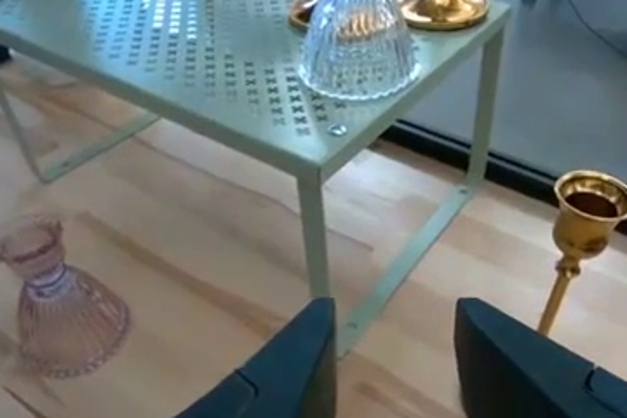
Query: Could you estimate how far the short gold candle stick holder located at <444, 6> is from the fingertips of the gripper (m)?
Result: 0.314 m
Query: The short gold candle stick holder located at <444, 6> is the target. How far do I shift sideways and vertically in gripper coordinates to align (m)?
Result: right by 0.048 m; up by 0.064 m
